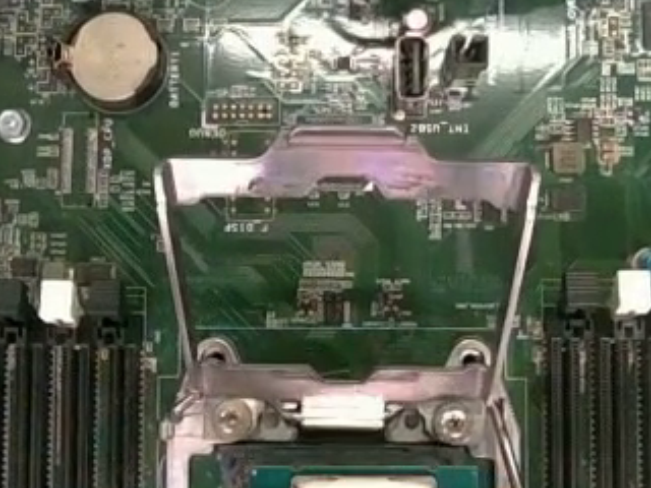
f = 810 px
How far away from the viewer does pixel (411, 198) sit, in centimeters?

About 17.8 centimeters.

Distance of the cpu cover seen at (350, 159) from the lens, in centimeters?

It's about 17.8 centimeters away.

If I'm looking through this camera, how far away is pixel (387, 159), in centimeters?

Somewhere near 17.7 centimeters.

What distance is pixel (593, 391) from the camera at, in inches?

I'd estimate 6.7 inches.

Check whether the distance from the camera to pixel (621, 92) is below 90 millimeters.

no

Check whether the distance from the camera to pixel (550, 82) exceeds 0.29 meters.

no

